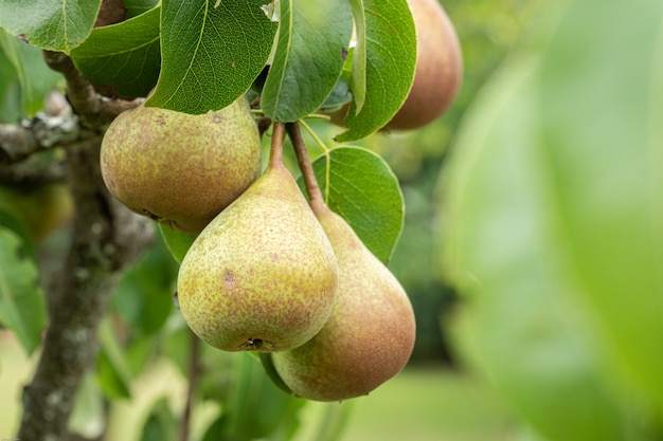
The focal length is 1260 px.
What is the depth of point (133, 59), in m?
0.52
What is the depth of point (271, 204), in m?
0.49
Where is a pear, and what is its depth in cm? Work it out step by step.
Location: (260, 269)
Edges: (234, 349), (281, 125)
Apparent span = sqrt((281 - 234)**2 + (349 - 125)**2) = 229 px
True span ~ 8.6 cm
Depth = focal length * true span / apparent span = 1260 * 8.6 / 229 = 47.3 cm
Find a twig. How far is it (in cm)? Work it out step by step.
Location: (86, 94)
Edges: (42, 52), (112, 120)
Apparent span = sqrt((112 - 42)**2 + (120 - 52)**2) = 98 px
True span ~ 4.3 cm
Depth = focal length * true span / apparent span = 1260 * 4.3 / 98 = 55.3 cm
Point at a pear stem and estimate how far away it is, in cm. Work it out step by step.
Location: (306, 168)
Edges: (291, 123), (320, 210)
Apparent span = sqrt((320 - 291)**2 + (210 - 123)**2) = 92 px
True span ~ 3.9 cm
Depth = focal length * true span / apparent span = 1260 * 3.9 / 92 = 53.4 cm
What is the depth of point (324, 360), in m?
0.49
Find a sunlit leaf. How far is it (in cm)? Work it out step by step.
Location: (363, 196)
Edges: (333, 149), (395, 245)
Apparent span = sqrt((395 - 333)**2 + (245 - 149)**2) = 114 px
True span ~ 5.2 cm
Depth = focal length * true span / apparent span = 1260 * 5.2 / 114 = 57.5 cm
